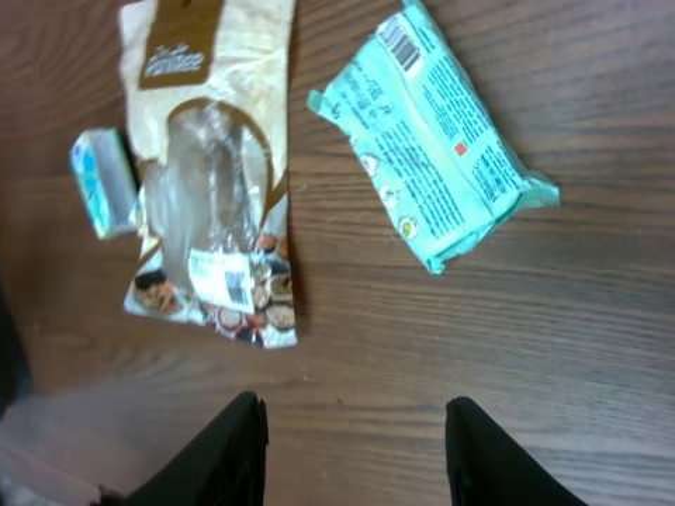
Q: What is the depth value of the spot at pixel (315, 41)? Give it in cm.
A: 26 cm
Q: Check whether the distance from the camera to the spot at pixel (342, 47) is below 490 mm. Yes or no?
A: Yes
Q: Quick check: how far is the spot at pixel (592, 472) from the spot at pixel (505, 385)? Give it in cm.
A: 6 cm
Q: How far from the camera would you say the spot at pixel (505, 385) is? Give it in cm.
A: 25 cm
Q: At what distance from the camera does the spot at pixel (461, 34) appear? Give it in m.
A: 0.22 m
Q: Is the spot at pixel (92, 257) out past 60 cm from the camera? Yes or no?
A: No
